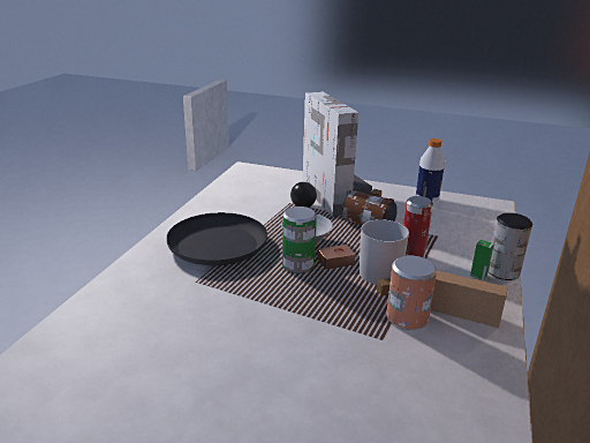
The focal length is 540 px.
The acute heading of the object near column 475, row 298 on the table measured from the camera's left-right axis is 24 deg.
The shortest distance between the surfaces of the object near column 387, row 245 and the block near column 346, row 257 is 16 millimeters.
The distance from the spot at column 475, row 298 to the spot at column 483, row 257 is 150 millimeters.
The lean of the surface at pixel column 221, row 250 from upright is 90 deg.
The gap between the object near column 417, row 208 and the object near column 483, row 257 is 98 millimeters.
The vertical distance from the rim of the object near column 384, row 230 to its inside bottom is 92 millimeters.
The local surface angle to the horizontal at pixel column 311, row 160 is 90 deg.
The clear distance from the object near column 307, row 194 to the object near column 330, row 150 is 14 millimeters.
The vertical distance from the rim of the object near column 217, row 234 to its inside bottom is 25 millimeters.
